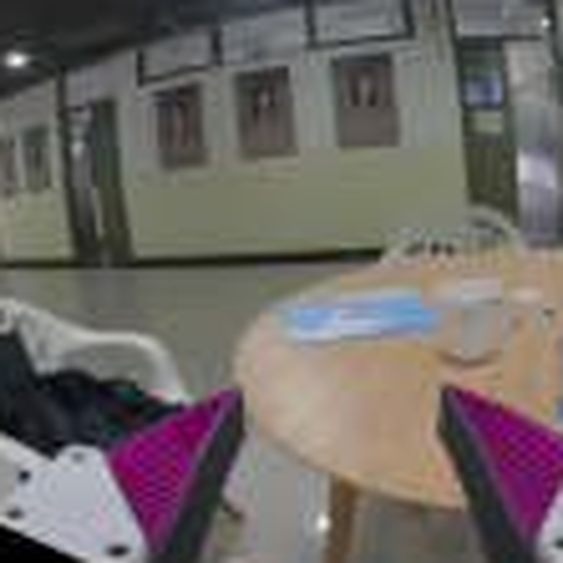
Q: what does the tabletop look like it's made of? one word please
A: wood
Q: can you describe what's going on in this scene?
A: a gripper with pink-purple ribbed fingers is facing a round table in an indoor hall with a shiny floor. the table has a cup and a flat blue item on it, and there are chairs nearby. behind it is a wall with framed portraits and doorways.
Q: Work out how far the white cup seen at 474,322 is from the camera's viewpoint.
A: 0.55 m
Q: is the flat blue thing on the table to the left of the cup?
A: yes, the flat blue thing is to the left of the cup.
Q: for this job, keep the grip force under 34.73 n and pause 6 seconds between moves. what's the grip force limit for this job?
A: the grip force should stay under 34.73 n.
